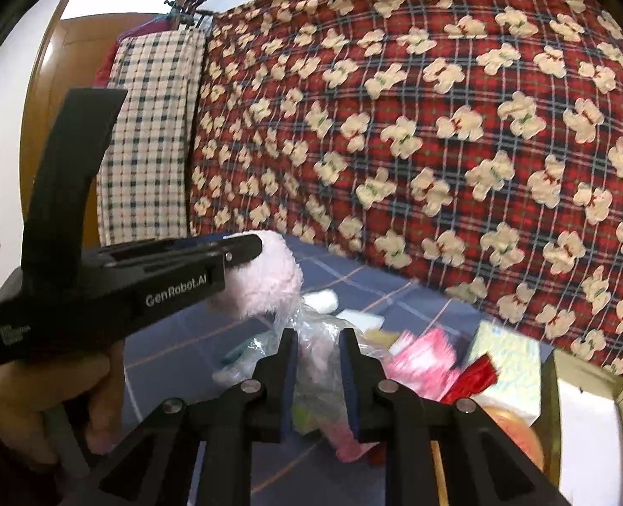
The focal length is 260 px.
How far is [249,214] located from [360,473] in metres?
0.721

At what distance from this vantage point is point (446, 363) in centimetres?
13.9

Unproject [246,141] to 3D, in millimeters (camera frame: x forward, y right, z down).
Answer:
(715, -194, -338)

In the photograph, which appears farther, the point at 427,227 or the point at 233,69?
the point at 233,69

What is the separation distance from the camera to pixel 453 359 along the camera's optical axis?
143 mm

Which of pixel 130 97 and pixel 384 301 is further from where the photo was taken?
pixel 130 97

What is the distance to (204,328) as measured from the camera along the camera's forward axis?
28.8 centimetres

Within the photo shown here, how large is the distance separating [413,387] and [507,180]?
331 millimetres

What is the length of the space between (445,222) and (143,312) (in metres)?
0.412

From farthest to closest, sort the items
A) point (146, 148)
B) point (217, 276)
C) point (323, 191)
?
point (146, 148) > point (323, 191) > point (217, 276)

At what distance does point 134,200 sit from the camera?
0.803 meters

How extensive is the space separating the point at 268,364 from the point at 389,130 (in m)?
0.419

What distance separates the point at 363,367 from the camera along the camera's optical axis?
8.8 centimetres

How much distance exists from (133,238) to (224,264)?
3.232 ft

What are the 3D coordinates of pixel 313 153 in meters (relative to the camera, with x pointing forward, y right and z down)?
(0.516, 0.004, -0.208)

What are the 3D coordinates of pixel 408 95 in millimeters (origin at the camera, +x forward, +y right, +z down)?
(350, 158, -264)

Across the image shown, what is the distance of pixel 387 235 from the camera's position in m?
0.457

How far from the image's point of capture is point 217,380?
19.1cm

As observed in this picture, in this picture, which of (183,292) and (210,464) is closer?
(210,464)

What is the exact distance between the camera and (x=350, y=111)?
0.435 m

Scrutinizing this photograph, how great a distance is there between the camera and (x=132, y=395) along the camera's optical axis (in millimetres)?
172

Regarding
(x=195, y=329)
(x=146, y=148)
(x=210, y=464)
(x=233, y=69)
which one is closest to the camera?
(x=210, y=464)

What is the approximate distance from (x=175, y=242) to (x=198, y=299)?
8.1 cm
